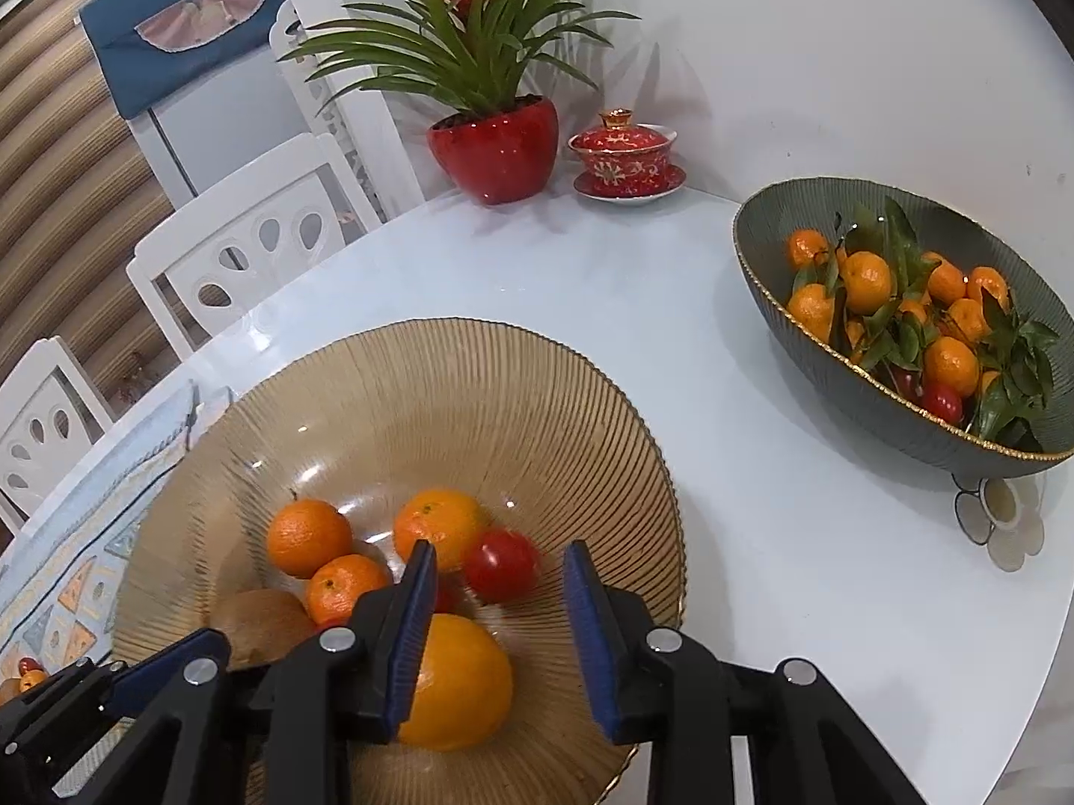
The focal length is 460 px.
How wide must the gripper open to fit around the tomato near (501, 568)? Around 31 mm.
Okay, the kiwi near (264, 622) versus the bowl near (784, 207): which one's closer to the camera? The kiwi.
